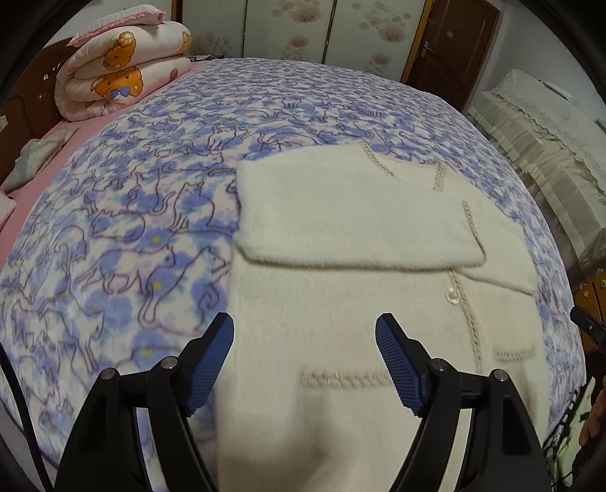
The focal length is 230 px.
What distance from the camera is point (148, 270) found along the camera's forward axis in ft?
0.774

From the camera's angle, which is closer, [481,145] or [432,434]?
[432,434]

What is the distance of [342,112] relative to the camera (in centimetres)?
53.9

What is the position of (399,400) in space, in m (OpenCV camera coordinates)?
(0.097, 0.143, 0.185)

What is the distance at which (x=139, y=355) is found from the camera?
179mm

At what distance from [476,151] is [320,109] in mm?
584

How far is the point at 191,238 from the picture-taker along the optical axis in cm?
27.3

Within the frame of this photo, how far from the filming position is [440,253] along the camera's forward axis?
11.74 inches

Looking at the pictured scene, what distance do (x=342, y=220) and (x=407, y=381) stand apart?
0.252 meters

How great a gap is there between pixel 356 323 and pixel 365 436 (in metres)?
0.119

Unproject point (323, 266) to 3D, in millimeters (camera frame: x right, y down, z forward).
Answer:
(24, 11, 262)

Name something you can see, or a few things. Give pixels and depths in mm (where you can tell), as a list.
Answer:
- blue-and-white cat-print blanket (133, 227): 266 mm
- brown door (455, 42)
- fluffy cream cardigan (341, 303): 241 mm
- rolled cartoon quilt (121, 68)

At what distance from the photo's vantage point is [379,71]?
145.3 centimetres

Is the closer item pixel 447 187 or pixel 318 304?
pixel 318 304

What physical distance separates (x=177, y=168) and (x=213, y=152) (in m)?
0.073

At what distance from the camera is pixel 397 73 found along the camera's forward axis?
4.711ft

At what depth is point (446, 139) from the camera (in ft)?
1.916

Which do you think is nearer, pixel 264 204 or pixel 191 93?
pixel 264 204
